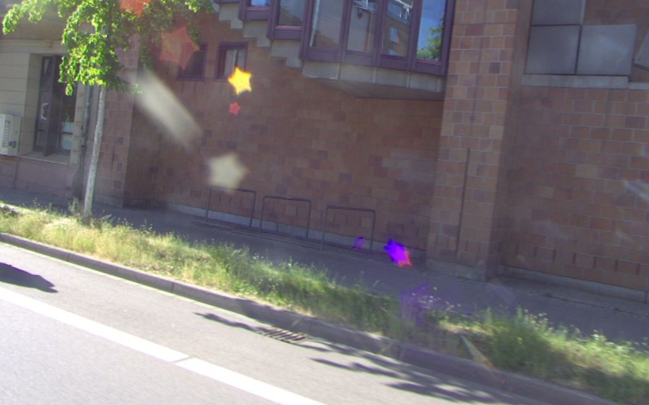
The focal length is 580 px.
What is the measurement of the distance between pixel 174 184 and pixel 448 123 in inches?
283

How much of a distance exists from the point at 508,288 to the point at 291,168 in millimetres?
5147

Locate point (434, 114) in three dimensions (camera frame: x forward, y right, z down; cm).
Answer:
(1095, 204, -159)

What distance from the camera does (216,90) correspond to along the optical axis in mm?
13467

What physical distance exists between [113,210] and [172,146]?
2.11 meters

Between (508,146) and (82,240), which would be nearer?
(82,240)

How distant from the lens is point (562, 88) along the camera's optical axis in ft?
32.5

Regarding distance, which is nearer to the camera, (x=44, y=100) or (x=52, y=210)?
(x=52, y=210)

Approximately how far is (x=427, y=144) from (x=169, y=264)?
538 centimetres

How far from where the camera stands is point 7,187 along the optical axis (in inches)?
594

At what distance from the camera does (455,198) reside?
974 cm

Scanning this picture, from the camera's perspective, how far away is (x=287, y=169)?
12484 millimetres

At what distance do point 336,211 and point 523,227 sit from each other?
3.59m

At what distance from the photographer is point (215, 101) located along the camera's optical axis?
1348cm

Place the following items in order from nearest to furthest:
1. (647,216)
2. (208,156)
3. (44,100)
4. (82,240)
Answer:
(82,240)
(647,216)
(208,156)
(44,100)

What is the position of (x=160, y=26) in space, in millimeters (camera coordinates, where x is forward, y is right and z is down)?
(8518, -2456, -2533)

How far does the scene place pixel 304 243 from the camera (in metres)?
11.5

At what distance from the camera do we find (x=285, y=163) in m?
12.5

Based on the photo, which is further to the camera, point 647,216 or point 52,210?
point 52,210

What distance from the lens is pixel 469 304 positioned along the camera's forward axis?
7.79 meters

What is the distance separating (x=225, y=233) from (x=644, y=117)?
24.9 feet

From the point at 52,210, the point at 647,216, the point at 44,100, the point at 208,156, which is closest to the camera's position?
the point at 647,216

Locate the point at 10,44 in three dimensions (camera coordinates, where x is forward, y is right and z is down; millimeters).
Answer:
(15273, -8507, -4131)
